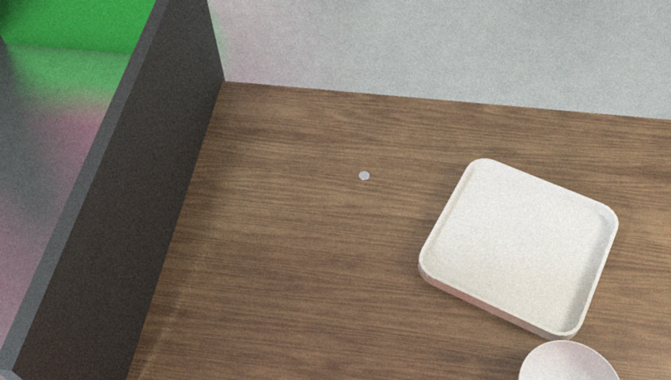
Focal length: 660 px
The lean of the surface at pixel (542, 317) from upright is 90 deg.
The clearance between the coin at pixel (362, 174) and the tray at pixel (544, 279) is 142 millimeters.
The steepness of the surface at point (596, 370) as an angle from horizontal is 50 deg.
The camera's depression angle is 55 deg.
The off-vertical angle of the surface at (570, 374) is 61 deg.
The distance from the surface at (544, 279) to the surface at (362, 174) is 342 millimeters.
